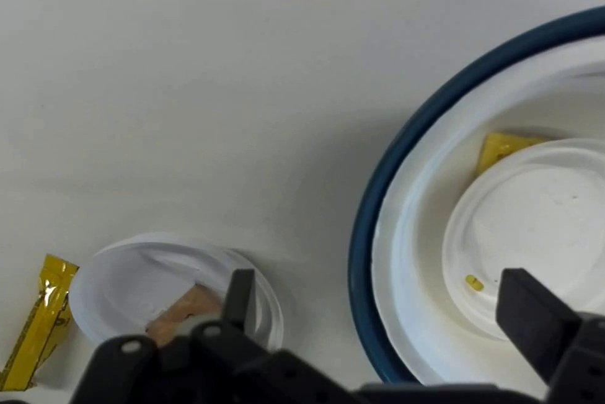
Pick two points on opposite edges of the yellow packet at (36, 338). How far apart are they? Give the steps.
True size ≈ 8.9 cm
Edge pixels: (14, 391), (70, 262)
Size in the image = √((70 - 14)² + (391 - 262)²) = 141 px
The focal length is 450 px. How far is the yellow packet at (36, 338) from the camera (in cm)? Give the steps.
Distance = focal length × true size / size in the image = 450 × 8.9 / 141 = 28.4 cm
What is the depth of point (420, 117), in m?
0.157
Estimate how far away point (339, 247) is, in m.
0.243
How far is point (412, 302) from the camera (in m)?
0.194
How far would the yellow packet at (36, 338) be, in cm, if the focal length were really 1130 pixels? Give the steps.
Distance = focal length × true size / size in the image = 1130 × 8.9 / 141 = 71.3 cm
